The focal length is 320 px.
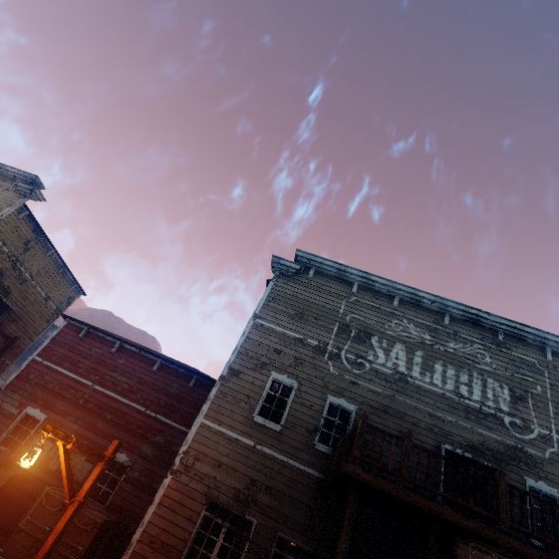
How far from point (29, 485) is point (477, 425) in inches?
597

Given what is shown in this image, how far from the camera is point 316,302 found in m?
12.9

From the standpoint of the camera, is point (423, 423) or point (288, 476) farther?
point (423, 423)

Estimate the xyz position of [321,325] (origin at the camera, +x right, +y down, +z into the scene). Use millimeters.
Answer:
(1590, 1804, 12244)

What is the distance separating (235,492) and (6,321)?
17.5 metres

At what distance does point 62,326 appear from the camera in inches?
566

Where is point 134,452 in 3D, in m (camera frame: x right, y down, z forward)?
(-5.36, 6.42, 11.47)

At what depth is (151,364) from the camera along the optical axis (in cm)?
1362

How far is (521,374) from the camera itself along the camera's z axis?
38.2ft

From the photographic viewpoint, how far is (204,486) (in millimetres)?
8607

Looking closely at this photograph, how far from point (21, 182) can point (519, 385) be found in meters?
24.6

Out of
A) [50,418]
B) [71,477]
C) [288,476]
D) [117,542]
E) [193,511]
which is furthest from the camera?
[50,418]

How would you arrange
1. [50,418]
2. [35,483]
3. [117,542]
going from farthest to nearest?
1. [50,418]
2. [35,483]
3. [117,542]

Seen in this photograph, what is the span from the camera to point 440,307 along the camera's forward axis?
42.8ft

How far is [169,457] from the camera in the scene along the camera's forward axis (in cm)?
1146

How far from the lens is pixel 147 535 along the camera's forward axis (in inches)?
308

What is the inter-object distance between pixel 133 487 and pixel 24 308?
1403cm

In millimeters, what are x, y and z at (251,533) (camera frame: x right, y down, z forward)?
(-731, 6573, 8025)

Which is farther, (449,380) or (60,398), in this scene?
(60,398)

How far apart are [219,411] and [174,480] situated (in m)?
2.15

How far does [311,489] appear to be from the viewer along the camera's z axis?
347 inches

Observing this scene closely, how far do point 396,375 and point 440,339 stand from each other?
2513mm

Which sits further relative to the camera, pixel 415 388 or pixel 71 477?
pixel 415 388
